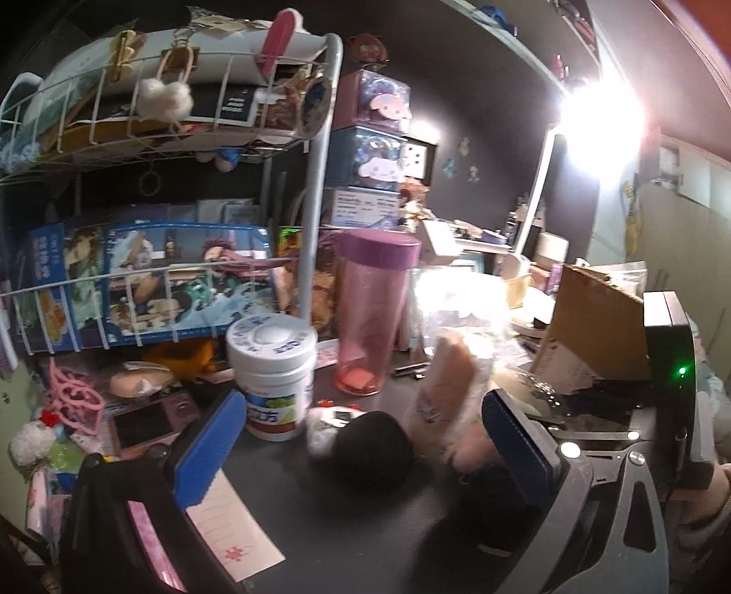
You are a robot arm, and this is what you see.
Is the black fuzzy ball at [373, 450] less than 37 cm away from where the picture was taken?
(A) No
(B) Yes
Answer: B
Is the white tub at [274, 366] less than 10 cm away from where the picture was taken?
(A) No
(B) Yes
Answer: A
Is the cluttered dark desk at [347, 517] less than 30 cm away from where the picture was taken?
(A) No
(B) Yes
Answer: B
Is the spot at pixel [259, 223] less than 20 cm away from where the picture was taken?
(A) Yes
(B) No
Answer: B
Is the spot at pixel [162, 376] less than 30 cm away from where the picture was taken?
(A) Yes
(B) No
Answer: A
Is the spot at pixel [567, 173] less than 100 cm away from where the picture was taken?
(A) Yes
(B) No
Answer: A
Distance from camera: which is greater, the spot at pixel [495, 331] or the spot at pixel [360, 325]?
(A) the spot at pixel [360, 325]
(B) the spot at pixel [495, 331]
Answer: B
30 cm: is the spot at pixel [305, 530] farther than that from the camera?
(A) No
(B) Yes
Answer: A
